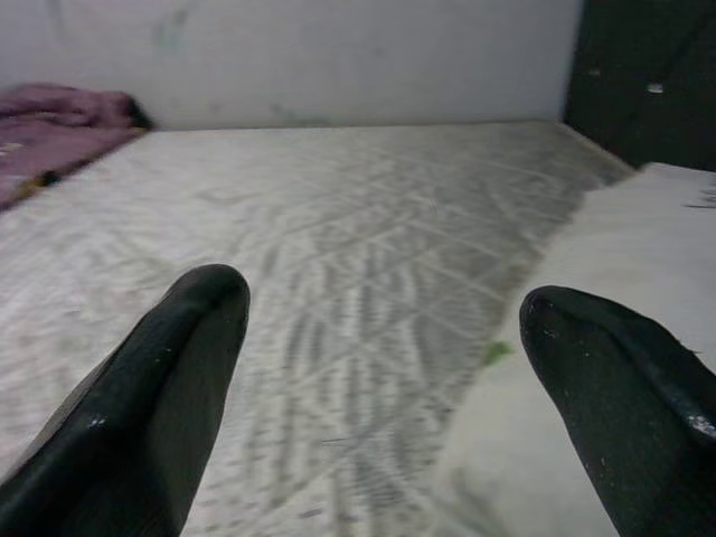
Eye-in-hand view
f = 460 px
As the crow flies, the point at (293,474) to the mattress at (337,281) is 29.5 cm.
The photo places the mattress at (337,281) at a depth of 62.5 cm.
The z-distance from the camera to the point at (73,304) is 60.1 cm.
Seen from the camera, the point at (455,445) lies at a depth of 30.9 cm.
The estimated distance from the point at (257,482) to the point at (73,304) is 39.7 cm.
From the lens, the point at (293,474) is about 37.4 cm away.
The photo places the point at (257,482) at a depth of 36.9 cm.
